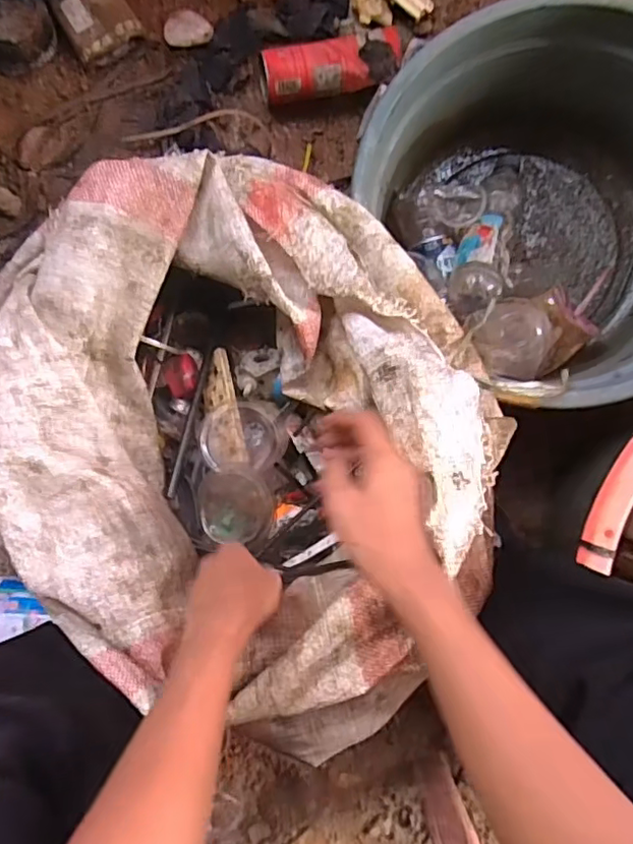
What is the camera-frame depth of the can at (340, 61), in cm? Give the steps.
Edge pixels: (264, 78), (402, 53)
True span across the view ≈ 19.7 cm
Apparent span = √((402 - 264)² + (78 - 53)²) = 140 px
Focal length ≈ 600 px
Depth = focal length × true span / apparent span = 600 × 19.7 / 140 = 84.4 cm
